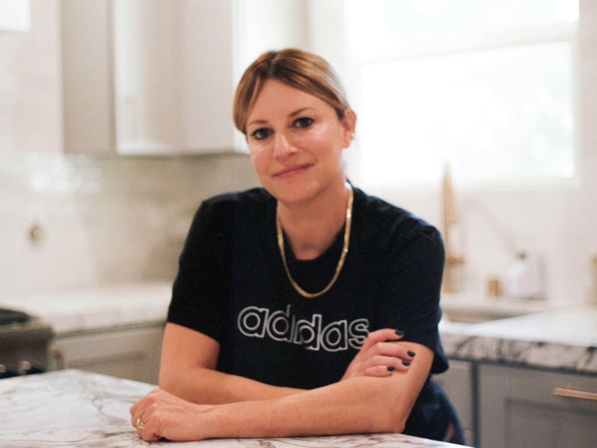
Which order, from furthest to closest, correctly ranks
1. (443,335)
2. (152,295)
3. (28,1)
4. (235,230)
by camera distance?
1. (152,295)
2. (28,1)
3. (443,335)
4. (235,230)

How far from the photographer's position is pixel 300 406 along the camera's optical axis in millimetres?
1061

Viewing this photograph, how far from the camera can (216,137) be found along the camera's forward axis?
10.8 feet

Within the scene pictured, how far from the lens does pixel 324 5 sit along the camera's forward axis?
3.49 m

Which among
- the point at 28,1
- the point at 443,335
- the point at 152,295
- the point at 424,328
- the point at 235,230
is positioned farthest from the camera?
the point at 152,295

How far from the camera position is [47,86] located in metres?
3.12

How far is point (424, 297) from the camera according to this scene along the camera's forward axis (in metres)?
1.30

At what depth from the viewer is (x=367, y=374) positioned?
1173 millimetres

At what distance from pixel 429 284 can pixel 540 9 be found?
76.2 inches

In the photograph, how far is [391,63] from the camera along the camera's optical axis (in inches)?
131

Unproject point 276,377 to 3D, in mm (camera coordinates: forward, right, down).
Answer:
(1396, -44, 298)

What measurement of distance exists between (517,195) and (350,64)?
1.10 m

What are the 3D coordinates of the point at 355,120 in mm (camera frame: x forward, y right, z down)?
(1493, 118, -216)

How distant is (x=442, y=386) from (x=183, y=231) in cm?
202

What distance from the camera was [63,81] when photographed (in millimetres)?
3172

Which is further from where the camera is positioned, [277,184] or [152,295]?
[152,295]

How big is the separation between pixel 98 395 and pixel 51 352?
50.6 inches

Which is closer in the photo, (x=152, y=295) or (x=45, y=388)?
(x=45, y=388)

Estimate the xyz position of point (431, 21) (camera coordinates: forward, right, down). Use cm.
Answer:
(318, 59, -90)

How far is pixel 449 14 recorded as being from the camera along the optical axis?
3111 mm

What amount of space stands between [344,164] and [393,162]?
1849mm

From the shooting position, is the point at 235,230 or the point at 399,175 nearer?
the point at 235,230

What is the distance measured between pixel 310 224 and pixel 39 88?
6.81ft
